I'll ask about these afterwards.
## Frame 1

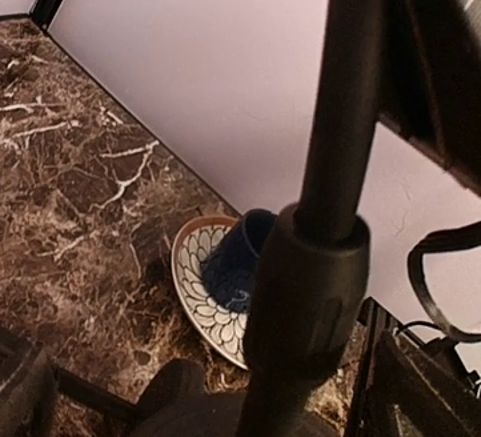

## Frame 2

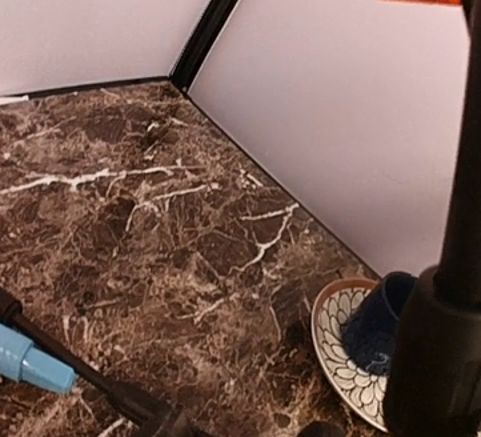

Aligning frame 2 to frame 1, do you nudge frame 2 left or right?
left

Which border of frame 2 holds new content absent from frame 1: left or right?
left

